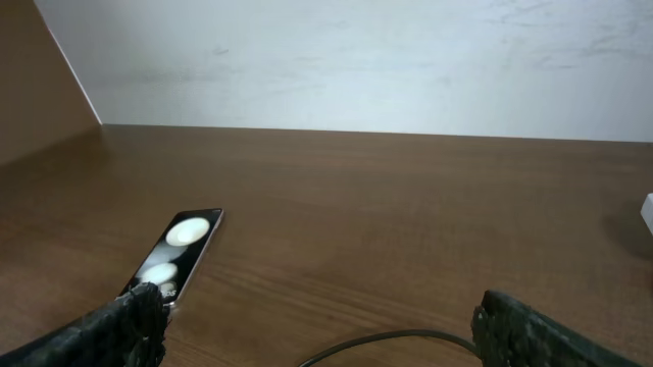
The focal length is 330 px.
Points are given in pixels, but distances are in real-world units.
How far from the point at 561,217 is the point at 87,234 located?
0.618m

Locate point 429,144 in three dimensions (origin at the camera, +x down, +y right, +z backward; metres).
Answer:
(-0.067, 0.182, -0.573)

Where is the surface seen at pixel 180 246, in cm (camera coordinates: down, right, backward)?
(7.9, -17.8, -40.9)

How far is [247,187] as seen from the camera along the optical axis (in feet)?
1.742

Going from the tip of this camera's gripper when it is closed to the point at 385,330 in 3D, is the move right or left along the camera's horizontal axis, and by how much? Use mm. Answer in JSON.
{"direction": "right", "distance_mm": 52}

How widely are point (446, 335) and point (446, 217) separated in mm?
161

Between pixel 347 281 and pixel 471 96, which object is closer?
pixel 347 281

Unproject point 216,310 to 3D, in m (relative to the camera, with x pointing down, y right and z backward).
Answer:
(0.125, -0.104, -0.322)

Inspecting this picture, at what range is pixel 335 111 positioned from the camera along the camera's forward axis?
0.657m

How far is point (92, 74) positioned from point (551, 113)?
3.475ft

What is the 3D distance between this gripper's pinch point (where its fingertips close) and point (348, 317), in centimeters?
21.9

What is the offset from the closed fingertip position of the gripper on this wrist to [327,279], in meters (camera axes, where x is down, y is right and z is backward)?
(0.064, 0.004, -0.242)

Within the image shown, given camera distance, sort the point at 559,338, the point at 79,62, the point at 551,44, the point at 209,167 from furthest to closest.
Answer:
the point at 79,62, the point at 209,167, the point at 551,44, the point at 559,338

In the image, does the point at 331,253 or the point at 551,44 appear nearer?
the point at 331,253

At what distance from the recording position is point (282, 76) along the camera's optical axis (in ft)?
2.175

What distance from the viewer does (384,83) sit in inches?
23.21

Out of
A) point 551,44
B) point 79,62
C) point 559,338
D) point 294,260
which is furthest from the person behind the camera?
point 79,62

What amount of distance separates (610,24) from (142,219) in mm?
700

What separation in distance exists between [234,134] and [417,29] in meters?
0.442

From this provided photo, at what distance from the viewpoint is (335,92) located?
0.636 metres

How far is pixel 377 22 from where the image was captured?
54.5 centimetres

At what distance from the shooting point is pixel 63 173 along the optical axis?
27.17 inches

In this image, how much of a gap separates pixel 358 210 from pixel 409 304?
15.8 cm

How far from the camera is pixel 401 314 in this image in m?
0.291

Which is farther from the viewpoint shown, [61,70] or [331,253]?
[61,70]

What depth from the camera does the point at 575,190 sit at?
40.7 cm

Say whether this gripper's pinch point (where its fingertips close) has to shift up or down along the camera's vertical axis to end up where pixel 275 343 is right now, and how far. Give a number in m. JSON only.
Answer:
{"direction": "down", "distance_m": 0.103}
